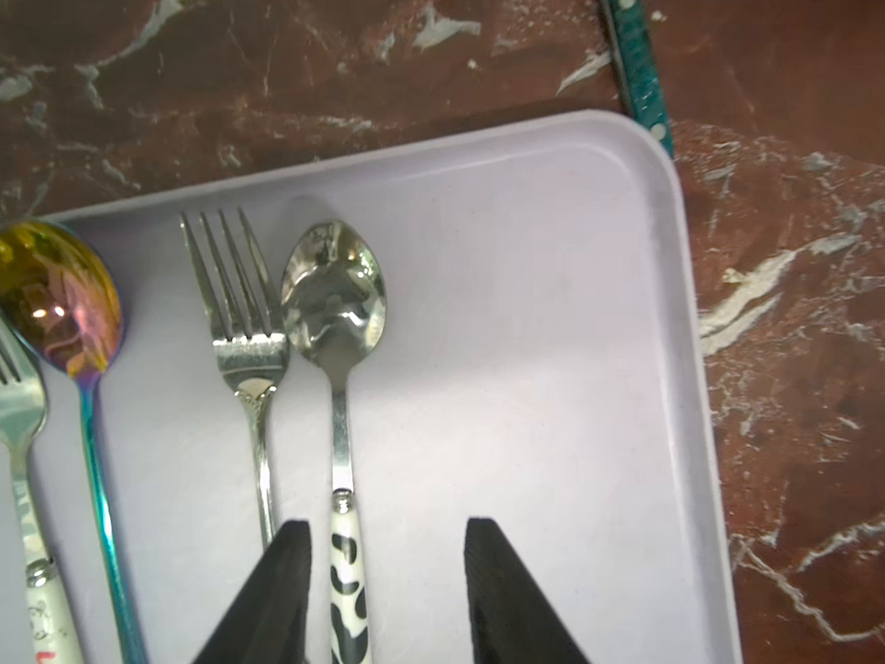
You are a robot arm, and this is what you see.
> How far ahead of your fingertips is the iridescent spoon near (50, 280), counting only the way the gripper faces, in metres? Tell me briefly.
0.064 metres.
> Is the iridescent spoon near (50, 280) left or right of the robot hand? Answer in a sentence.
Pretty sure it's left.
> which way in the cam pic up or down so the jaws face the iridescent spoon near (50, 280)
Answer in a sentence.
Go up to aim at the iridescent spoon near (50, 280).
